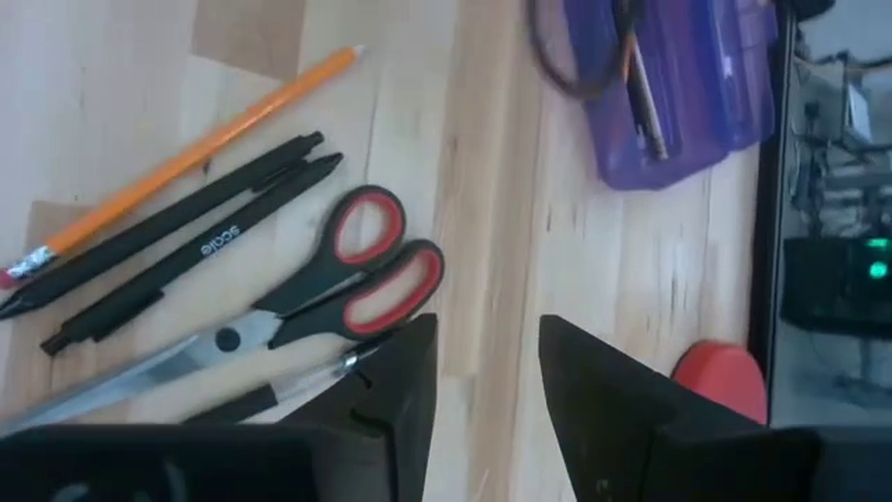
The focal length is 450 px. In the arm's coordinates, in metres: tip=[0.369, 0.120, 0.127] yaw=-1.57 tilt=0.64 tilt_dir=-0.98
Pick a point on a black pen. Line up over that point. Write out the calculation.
Black pen: at (128, 300)
Going straight down, the gripper lands at: (326, 284)
Error right in the picture ≈ -0.082 m
Error up in the picture ≈ -0.003 m
Picture right, in the arm's axes = (cos(yaw), sin(yaw)) = (cos(-1.57), sin(-1.57)) = (0.001, -1.000)
Picture up, in the arm's axes = (-sin(yaw), cos(yaw)) = (1.000, 0.001)
Move = error right × picture right + error up × picture up = -0.082 × (0.001, -1.000) + (-0.003) × (1.000, 0.001) = (-0.003, 0.082) m
Target = tip + move = (0.369, 0.120) + (-0.003, 0.082) = (0.366, 0.202) m
Length of the move = √((-0.003)² + 0.082²) = 0.082 m
Lined up before moving (within 0.02 m)? 0.082 ≥ 0.02, so no
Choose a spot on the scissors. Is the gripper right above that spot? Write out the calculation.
Scissors: at (304, 308)
Going straight down, the gripper lands at: (326, 284)
Error right in the picture ≈ -0.010 m
Error up in the picture ≈ -0.012 m
Picture right, in the arm's axes = (cos(yaw), sin(yaw)) = (cos(-1.57), sin(-1.57)) = (0.001, -1.000)
Picture up, in the arm's axes = (-sin(yaw), cos(yaw)) = (1.000, 0.001)
Move = error right × picture right + error up × picture up = -0.010 × (0.001, -1.000) + (-0.012) × (1.000, 0.001) = (-0.012, 0.010) m
Target = tip + move = (0.369, 0.120) + (-0.012, 0.010) = (0.357, 0.130) m
Length of the move = √((-0.012)² + 0.010²) = 0.016 m
Lined up (within 0.02 m)? 0.016 < 0.02, so yes
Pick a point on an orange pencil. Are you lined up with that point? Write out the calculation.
Orange pencil: at (332, 67)
Going straight down, the gripper lands at: (326, 284)
Error right in the picture ≈ 0.005 m
Error up in the picture ≈ 0.111 m
Picture right, in the arm's axes = (cos(yaw), sin(yaw)) = (cos(-1.57), sin(-1.57)) = (0.001, -1.000)
Picture up, in the arm's axes = (-sin(yaw), cos(yaw)) = (1.000, 0.001)
Move = error right × picture right + error up × picture up = 0.005 × (0.001, -1.000) + 0.111 × (1.000, 0.001) = (0.111, -0.005) m
Target = tip + move = (0.369, 0.120) + (0.111, -0.005) = (0.480, 0.115) m
Length of the move = √(0.111² + (-0.005)²) = 0.111 m
Lined up (within 0.02 m)? 0.111 ≥ 0.02, so no
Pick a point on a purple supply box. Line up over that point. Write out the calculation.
Purple supply box: at (704, 36)
Going straight down, the gripper lands at: (326, 284)
Error right in the picture ≈ 0.317 m
Error up in the picture ≈ 0.195 m
Picture right, in the arm's axes = (cos(yaw), sin(yaw)) = (cos(-1.57), sin(-1.57)) = (0.001, -1.000)
Picture up, in the arm's axes = (-sin(yaw), cos(yaw)) = (1.000, 0.001)
Move = error right × picture right + error up × picture up = 0.317 × (0.001, -1.000) + 0.195 × (1.000, 0.001) = (0.195, -0.317) m
Target = tip + move = (0.369, 0.120) + (0.195, -0.317) = (0.564, -0.197) m
Length of the move = √(0.195² + (-0.317)²) = 0.372 m
Lined up before moving (within 0.02 m)? 0.372 ≥ 0.02, so no
